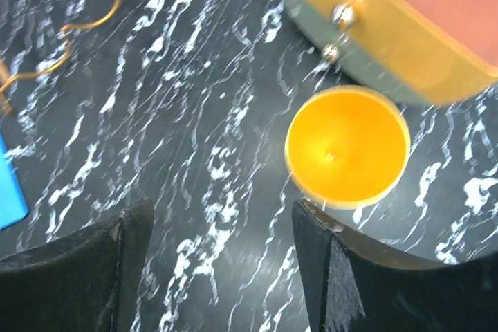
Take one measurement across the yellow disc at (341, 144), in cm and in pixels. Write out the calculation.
True size ≈ 8.2 cm
Endpoints: (292, 120), (401, 174)
Size in pixels = √((401 - 292)² + (174 - 120)²) = 122 px
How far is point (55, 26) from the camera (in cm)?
45.4
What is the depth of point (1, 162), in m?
0.462
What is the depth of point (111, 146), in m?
0.430
